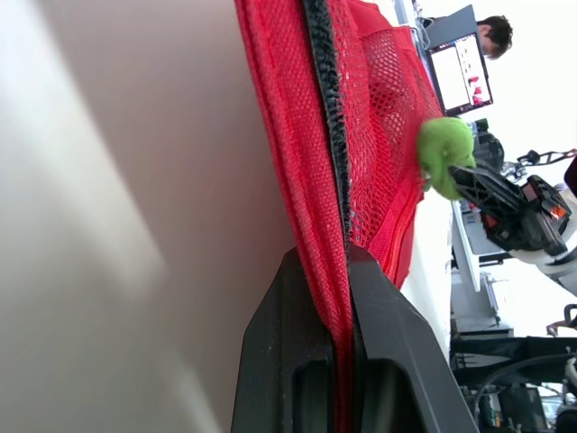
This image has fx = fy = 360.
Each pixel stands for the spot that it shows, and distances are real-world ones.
> how far apart pixel 141,261 and pixel 131,238
0.2 inches
> Is it the case that pixel 304,173 is closer to the camera than pixel 490,211? (yes/no)
yes
> Which sits in front relative to the camera, pixel 141,261 or pixel 402,221?
pixel 141,261
> What's the depth to pixel 131,238?
3.2 inches
> What depth would a depth sensor at the camera report for pixel 375,289?
2.5 inches
> Pixel 93,291 — depth?
2.8 inches
> what is distance between pixel 304,173 and pixel 402,221
4.6 inches
